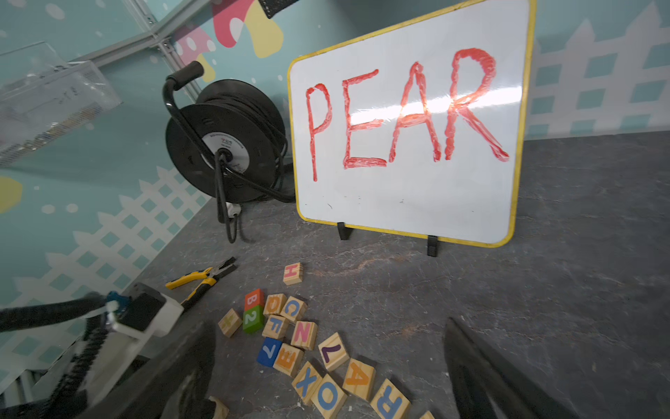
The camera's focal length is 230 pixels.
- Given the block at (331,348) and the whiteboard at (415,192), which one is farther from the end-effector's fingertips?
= whiteboard
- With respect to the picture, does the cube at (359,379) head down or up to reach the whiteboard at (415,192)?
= up
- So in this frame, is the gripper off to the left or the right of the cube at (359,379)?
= left
